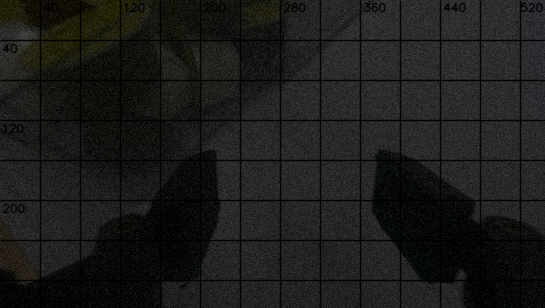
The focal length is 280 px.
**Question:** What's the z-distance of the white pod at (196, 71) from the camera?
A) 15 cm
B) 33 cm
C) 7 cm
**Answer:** A) 15 cm

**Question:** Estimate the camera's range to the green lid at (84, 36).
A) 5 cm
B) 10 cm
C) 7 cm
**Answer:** B) 10 cm

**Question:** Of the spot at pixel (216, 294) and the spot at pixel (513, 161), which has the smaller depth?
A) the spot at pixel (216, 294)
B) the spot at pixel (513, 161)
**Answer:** A) the spot at pixel (216, 294)

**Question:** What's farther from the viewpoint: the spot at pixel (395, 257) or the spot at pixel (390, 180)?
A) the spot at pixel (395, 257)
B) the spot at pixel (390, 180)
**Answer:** A) the spot at pixel (395, 257)

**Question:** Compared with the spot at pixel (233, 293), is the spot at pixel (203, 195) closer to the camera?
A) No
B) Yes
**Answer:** B) Yes

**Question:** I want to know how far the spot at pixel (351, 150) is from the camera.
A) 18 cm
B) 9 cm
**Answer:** A) 18 cm

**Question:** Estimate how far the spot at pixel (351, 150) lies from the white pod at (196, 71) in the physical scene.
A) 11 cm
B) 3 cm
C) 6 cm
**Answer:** A) 11 cm

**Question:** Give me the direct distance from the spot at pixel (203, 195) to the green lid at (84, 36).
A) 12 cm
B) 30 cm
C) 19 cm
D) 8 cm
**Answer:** D) 8 cm

